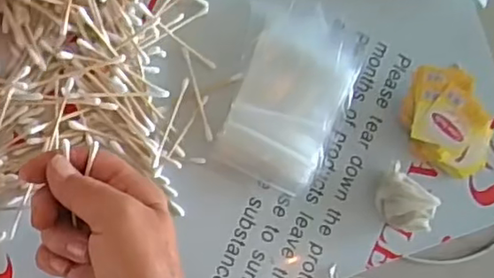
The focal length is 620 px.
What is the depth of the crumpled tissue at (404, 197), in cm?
44.2
